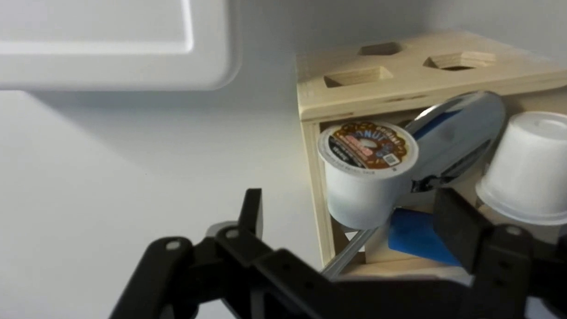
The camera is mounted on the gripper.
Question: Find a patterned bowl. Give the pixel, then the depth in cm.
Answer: Not in the image

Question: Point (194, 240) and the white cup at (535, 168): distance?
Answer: 35.3 cm

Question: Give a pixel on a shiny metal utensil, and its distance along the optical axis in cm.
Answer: (461, 135), 17.6 cm

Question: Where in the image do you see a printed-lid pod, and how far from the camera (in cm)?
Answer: (363, 196), 16.7 cm

